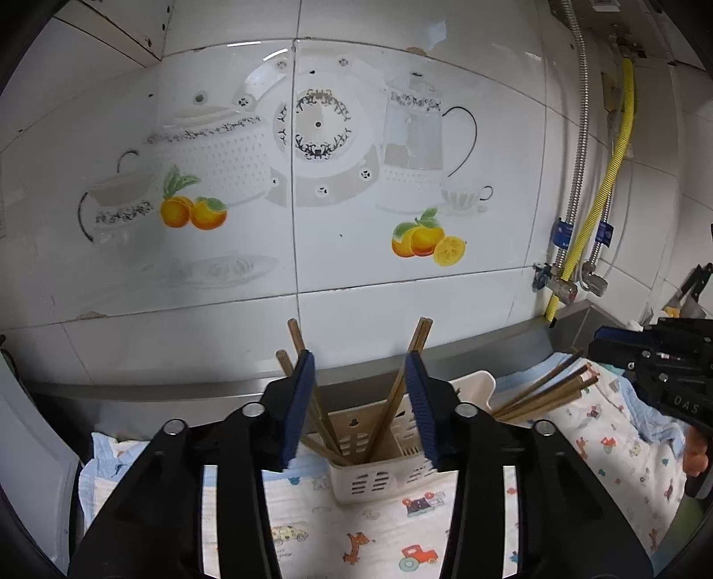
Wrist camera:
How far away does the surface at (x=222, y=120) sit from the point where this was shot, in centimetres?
Depth: 17.8 cm.
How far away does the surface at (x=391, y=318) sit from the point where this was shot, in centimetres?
Depth: 32.8 cm.
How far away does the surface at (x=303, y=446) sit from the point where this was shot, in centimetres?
Depth: 32.8 cm.
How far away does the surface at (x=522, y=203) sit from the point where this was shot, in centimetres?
Depth: 31.3 cm.
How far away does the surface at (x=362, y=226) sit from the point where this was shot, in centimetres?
Depth: 26.5 cm.
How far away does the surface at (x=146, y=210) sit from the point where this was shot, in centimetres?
Depth: 18.7 cm.
